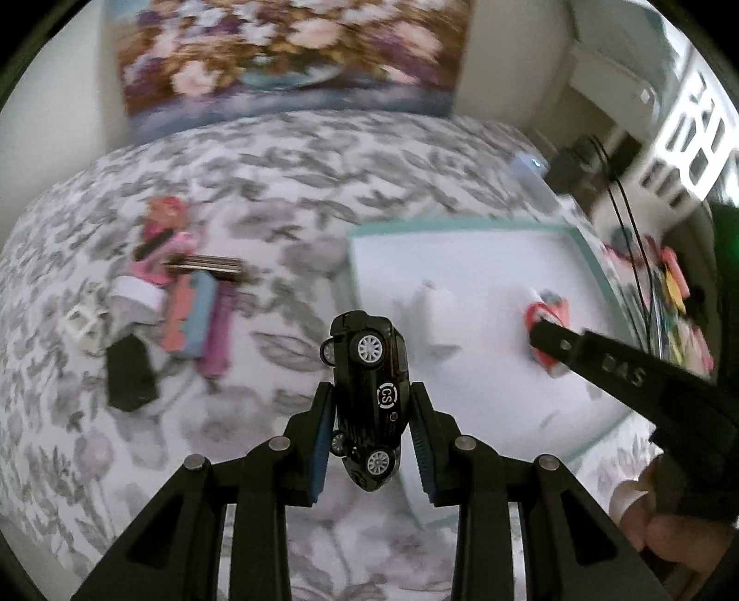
**Tell me the distance from the viewpoint to the surface at (454, 157). [millimetres]**
352 mm or so.

**What is the depth value of the surface at (512, 325), in millimetres?**
The camera is 239 mm from the surface at (512, 325).

**Along the optical axis, what's the offset from the surface at (516, 233) to the surface at (396, 108), in millimetres?**
The surface at (396, 108) sits 108 mm further back.

